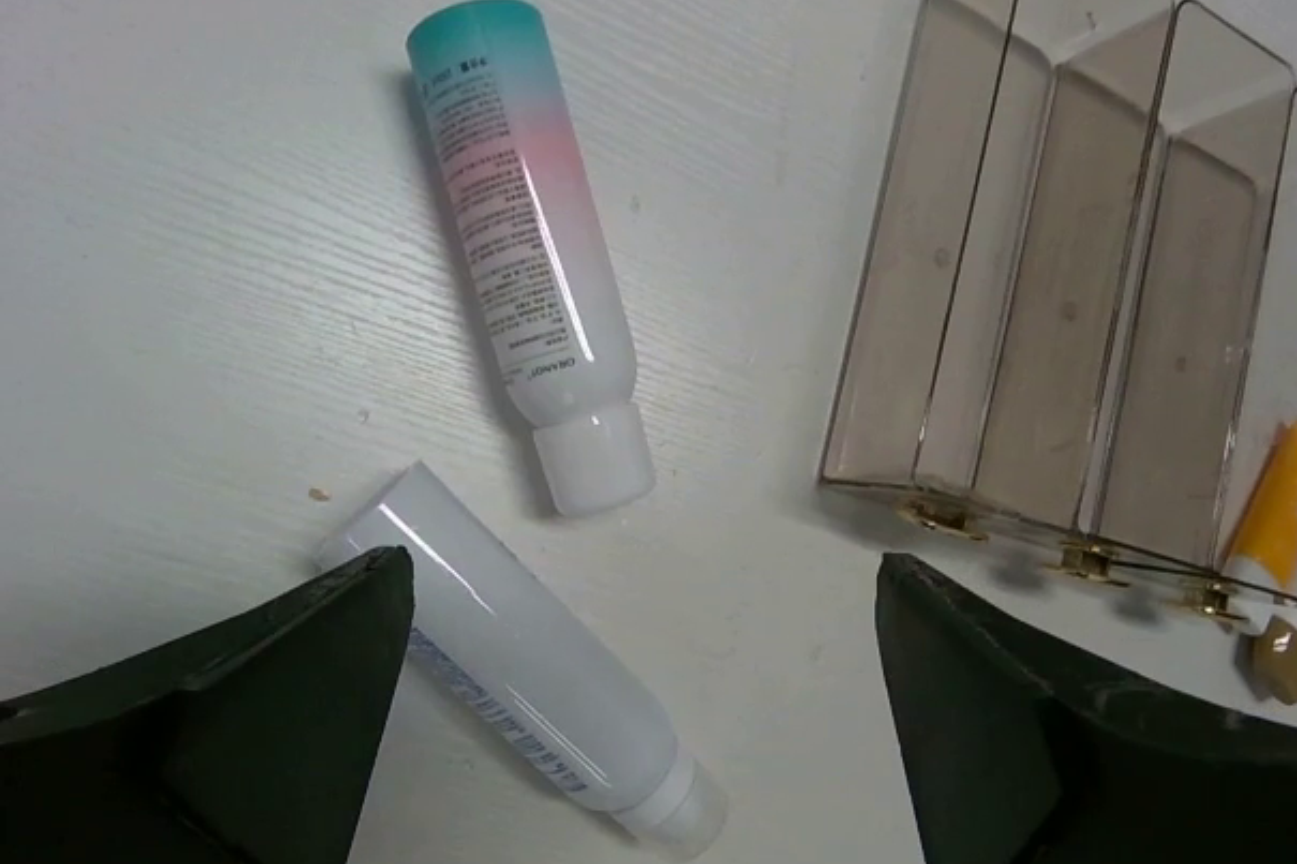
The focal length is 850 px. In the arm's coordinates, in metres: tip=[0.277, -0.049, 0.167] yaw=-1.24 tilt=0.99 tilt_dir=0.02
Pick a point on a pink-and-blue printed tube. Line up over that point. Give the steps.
Pink-and-blue printed tube: pixel (526, 243)
Spot straight below the gripper: (489, 542)
Offset right in the image ≈ 0.008 m
Offset up in the image ≈ 0.090 m
Image right, in the arm's axes = (cos(yaw), sin(yaw)) = (cos(-1.24), sin(-1.24)) = (0.325, -0.946)
Image up, in the arm's axes = (-sin(yaw), cos(yaw)) = (0.946, 0.325)
Move = offset right × image right + offset up × image up = 0.008 × (0.325, -0.946) + 0.090 × (0.946, 0.325) = (0.088, 0.022) m
New position = tip + move = (0.277, -0.049) + (0.088, 0.022) = (0.365, -0.027) m
Length of the move = √(0.088² + 0.022²) = 0.091 m
Lined up to begin with (within 0.02 m)? 0.091 ≥ 0.02, so no
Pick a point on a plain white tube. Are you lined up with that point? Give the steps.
Plain white tube: pixel (526, 672)
Spot straight below the gripper: (489, 542)
Offset right in the image ≈ 0.011 m
Offset up in the image ≈ -0.040 m
Image right, in the arm's axes = (cos(yaw), sin(yaw)) = (cos(-1.24), sin(-1.24)) = (0.325, -0.946)
Image up, in the arm's axes = (-sin(yaw), cos(yaw)) = (0.946, 0.325)
Move = offset right × image right + offset up × image up = 0.011 × (0.325, -0.946) + (-0.040) × (0.946, 0.325) = (-0.034, -0.023) m
New position = tip + move = (0.277, -0.049) + (-0.034, -0.023) = (0.243, -0.072) m
Length of the move = √((-0.034)² + (-0.023)²) = 0.041 m
Lined up (within 0.02 m)? 0.041 ≥ 0.02, so no
